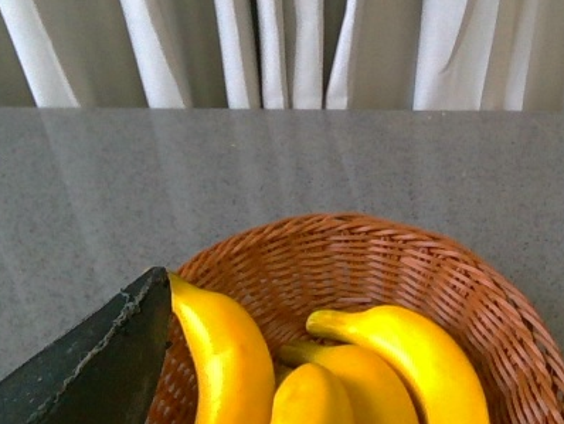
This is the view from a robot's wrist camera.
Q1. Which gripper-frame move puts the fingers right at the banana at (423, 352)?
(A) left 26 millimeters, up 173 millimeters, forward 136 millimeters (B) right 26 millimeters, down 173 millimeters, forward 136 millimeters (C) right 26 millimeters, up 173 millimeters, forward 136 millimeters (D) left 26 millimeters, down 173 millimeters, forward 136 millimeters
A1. B

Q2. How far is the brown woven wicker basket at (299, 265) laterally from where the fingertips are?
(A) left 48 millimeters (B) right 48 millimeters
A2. A

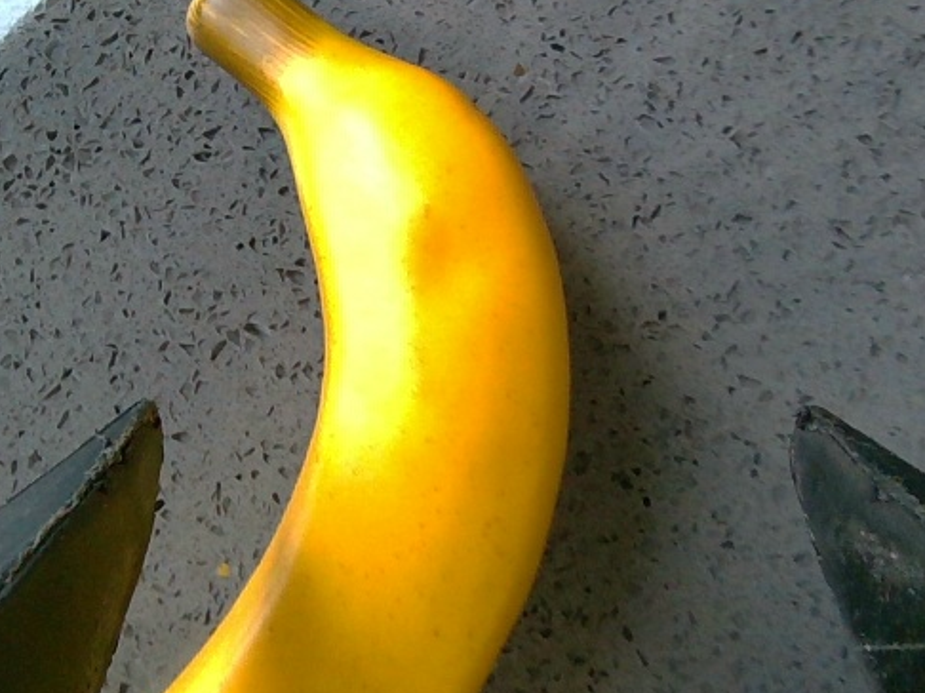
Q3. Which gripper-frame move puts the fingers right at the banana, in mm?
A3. Left 12 millimeters, down 18 millimeters, back 12 millimeters.

